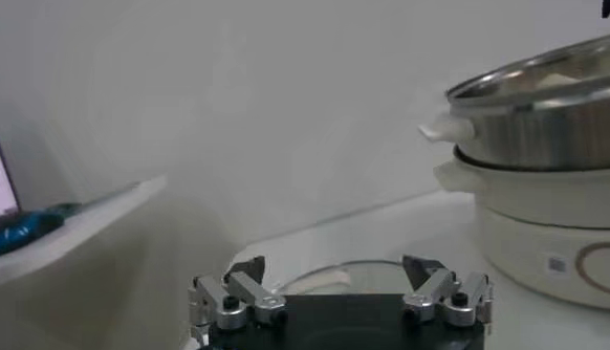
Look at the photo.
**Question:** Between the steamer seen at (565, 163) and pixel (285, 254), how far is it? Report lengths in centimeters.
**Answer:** About 49 cm.

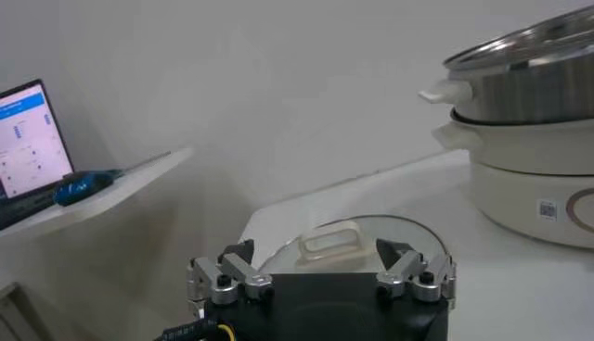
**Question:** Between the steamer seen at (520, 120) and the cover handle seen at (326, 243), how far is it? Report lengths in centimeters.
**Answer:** About 28 cm.

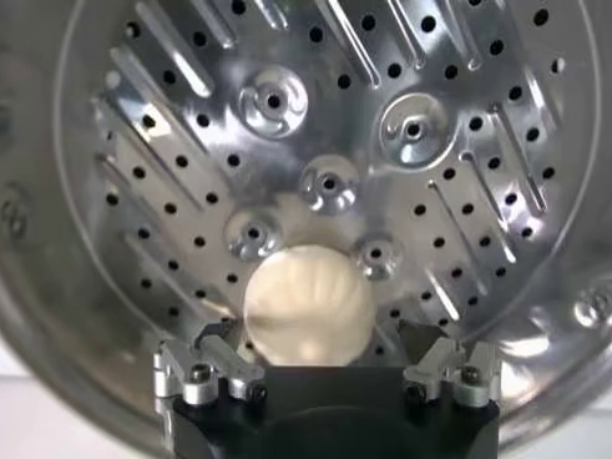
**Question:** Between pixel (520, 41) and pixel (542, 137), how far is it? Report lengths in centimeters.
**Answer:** About 5 cm.

